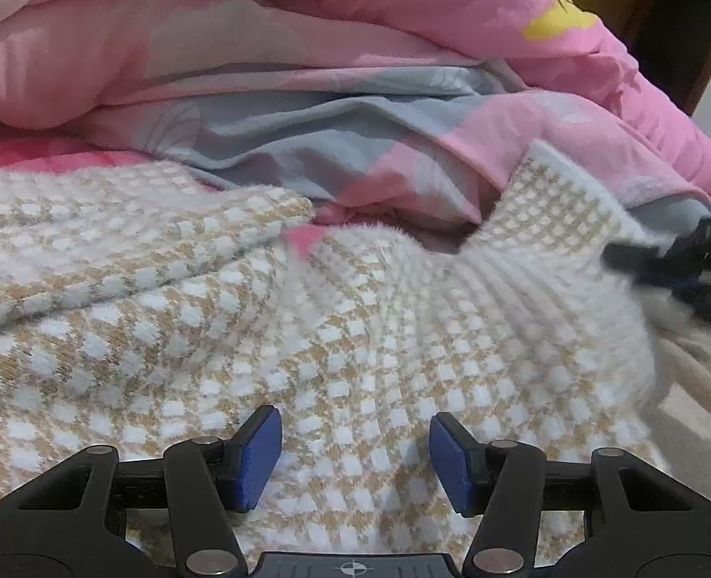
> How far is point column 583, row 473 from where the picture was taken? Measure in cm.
9.2 cm or so.
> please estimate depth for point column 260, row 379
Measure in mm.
163 mm from the camera.
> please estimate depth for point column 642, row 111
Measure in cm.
It's 44.3 cm away.
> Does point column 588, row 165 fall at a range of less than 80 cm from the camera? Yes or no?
yes
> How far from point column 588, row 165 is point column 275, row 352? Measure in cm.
Straight line: 30.3 cm.
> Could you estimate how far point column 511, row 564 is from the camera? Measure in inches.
Maybe 2.4 in.
